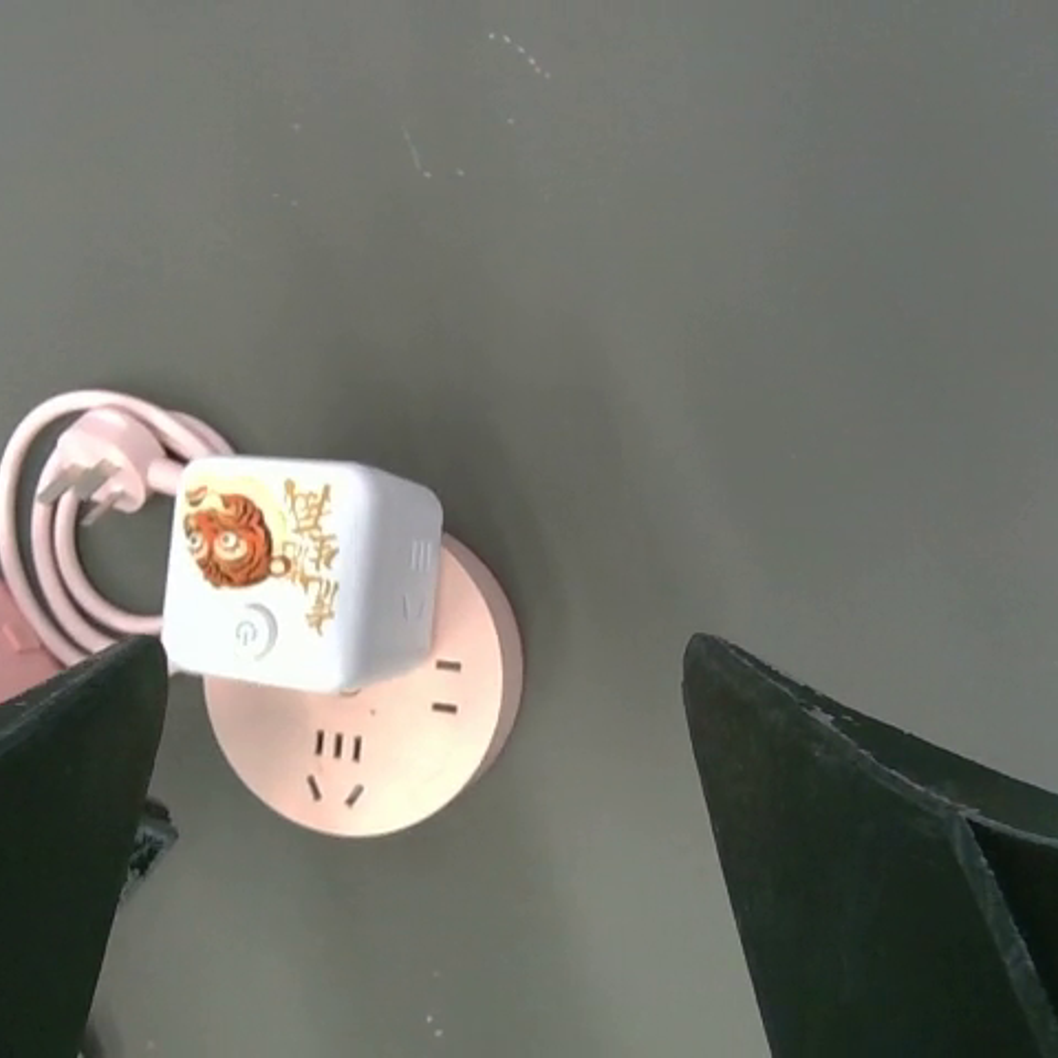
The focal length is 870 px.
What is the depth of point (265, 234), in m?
0.319
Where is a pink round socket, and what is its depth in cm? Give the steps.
Position in the image: (364, 761)
Edge pixels: (249, 788), (517, 631)
Size in the image = sqrt((517 - 249)^2 + (788 - 631)^2) = 311 px
Actual size ≈ 10.0 cm
Distance from the camera = focal length * actual size / size in the image = 870 * 10.0 / 311 = 28.0 cm
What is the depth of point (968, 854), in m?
0.071
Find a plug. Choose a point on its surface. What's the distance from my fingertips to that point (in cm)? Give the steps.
Where the fingertips would meet: at (423, 653), depth ≈ 14.9 cm
Plug: at (109, 457), depth ≈ 30.0 cm
Ahead = object depth - fingertip depth = 30.0 - 14.9 = 15.1 cm
Right of the fingertips ≈ -11.3 cm
Down from the fingertips ≈ -4.8 cm
Distance = sqrt(ahead^2 + right^2 + down^2) = sqrt(15.1^2 + (-11.3)^2 + (-4.8)^2) = 19.5 cm
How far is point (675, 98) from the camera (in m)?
0.279
